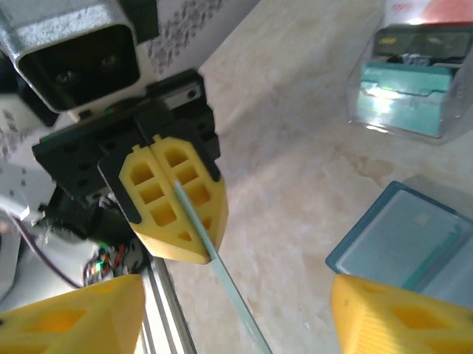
Tell me whether the teal credit card at (401, 96) sits left of the fingers. -> no
Approach-axis distance from fingertips to the teal credit card at (401, 96), please. [centimeters] Just the number. -> 21.6
